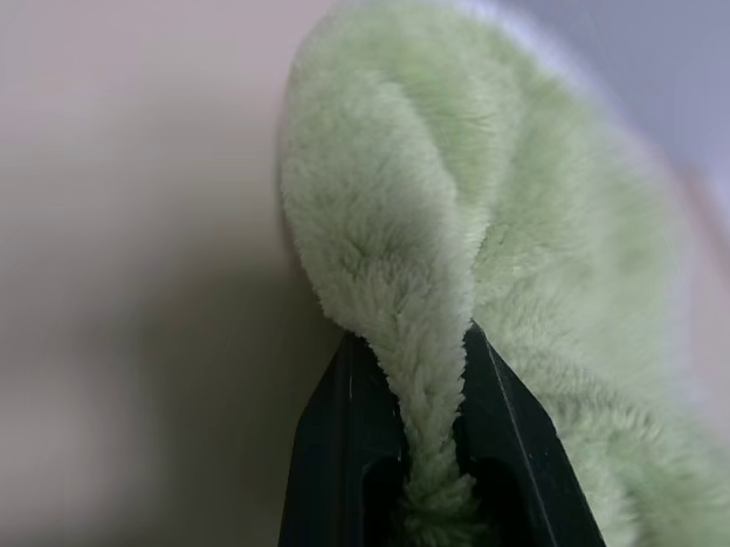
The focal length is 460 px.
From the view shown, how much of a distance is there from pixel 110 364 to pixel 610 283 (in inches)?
4.18

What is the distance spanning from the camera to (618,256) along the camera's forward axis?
0.11 m

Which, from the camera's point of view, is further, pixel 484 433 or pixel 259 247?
pixel 259 247

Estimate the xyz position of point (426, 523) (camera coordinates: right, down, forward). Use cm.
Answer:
(0.8, 3.3, 6.0)

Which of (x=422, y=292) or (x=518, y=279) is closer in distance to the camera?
(x=422, y=292)

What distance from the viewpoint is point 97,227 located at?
0.09 meters

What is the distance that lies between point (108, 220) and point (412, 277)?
0.194ft

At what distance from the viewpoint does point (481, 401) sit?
6.3 cm

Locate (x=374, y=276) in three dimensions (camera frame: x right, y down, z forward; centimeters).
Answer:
(0.1, 0.0, 7.0)

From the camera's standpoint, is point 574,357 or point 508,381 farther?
point 574,357

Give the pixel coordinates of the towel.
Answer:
(458, 229)

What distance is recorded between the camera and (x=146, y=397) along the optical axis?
0.08 metres

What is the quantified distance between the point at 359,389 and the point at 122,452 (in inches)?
1.73

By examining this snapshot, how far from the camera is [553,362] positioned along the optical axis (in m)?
0.09

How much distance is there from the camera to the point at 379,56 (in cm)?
9.1

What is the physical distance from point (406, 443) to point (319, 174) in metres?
0.05

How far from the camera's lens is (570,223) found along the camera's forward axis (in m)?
0.10

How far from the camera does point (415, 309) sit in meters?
0.07
